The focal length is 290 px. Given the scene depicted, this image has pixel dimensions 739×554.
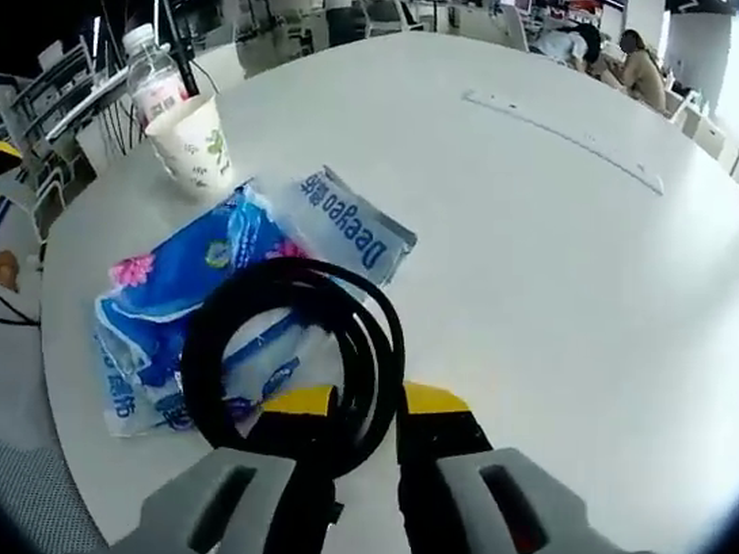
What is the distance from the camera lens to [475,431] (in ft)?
0.23

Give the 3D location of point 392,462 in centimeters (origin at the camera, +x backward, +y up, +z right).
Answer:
(-10.8, -8.3, 1.1)

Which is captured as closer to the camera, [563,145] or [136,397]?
[136,397]

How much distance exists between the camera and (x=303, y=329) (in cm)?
13.6

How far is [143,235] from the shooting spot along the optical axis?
0.664 ft

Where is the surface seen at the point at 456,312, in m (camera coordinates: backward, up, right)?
(-0.146, -0.019, 0.046)

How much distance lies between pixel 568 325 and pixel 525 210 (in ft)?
0.30

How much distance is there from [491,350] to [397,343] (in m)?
0.05

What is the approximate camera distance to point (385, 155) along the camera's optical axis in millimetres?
233

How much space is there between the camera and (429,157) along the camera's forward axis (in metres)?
0.23

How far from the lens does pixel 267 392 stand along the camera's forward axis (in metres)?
0.12

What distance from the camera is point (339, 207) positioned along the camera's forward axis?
16.7 cm

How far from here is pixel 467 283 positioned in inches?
6.13

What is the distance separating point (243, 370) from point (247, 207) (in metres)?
0.08

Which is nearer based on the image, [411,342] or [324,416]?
[324,416]

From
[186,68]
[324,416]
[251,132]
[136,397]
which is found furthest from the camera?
[186,68]

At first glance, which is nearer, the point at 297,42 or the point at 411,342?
the point at 411,342

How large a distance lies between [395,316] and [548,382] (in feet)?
0.29

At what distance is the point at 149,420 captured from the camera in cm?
10.7

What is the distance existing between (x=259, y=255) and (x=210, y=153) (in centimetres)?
12.0

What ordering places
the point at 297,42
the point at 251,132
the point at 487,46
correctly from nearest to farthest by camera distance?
the point at 251,132, the point at 487,46, the point at 297,42

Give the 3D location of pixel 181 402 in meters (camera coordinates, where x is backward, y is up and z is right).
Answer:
(-0.112, -0.066, -0.094)

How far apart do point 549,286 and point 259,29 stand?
5.56m
